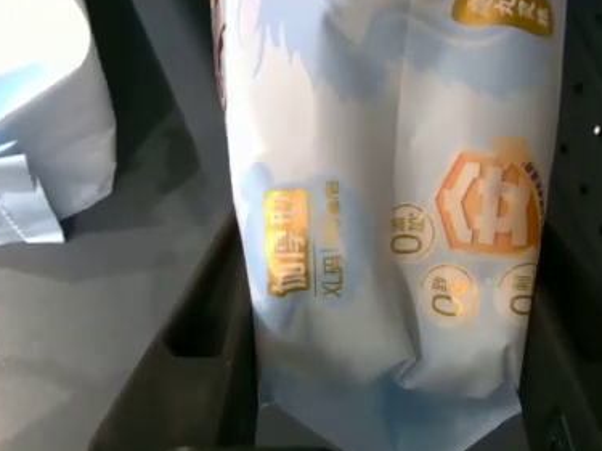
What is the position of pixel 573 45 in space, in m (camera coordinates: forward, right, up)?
(0.248, 0.135, 0.089)

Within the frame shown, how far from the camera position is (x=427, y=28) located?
85 millimetres

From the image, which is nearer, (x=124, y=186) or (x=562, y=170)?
(x=124, y=186)

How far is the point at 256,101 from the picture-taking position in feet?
0.289

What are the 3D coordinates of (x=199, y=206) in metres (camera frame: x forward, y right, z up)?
(0.215, -0.041, 0.008)

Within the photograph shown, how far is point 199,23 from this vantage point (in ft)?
0.761

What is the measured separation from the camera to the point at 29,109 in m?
0.111

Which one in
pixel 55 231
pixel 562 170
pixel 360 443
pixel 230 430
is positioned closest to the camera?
pixel 230 430

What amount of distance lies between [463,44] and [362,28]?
17 millimetres

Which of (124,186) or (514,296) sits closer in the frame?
(514,296)

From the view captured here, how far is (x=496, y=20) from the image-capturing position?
0.269 ft

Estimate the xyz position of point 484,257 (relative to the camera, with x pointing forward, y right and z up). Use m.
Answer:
(0.093, 0.033, -0.006)

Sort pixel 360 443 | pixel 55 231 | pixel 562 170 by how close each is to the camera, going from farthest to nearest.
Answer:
pixel 562 170
pixel 55 231
pixel 360 443

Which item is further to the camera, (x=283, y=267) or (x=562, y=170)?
(x=562, y=170)

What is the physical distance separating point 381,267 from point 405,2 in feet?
0.148

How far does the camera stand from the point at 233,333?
9.2 centimetres

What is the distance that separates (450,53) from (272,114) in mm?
31

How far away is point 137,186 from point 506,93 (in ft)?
0.519

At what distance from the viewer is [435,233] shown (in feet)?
0.303

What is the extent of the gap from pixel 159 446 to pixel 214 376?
1.4 cm

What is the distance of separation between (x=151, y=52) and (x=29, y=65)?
0.123 metres

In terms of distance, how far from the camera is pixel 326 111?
8.5cm

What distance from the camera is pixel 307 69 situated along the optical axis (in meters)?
0.084
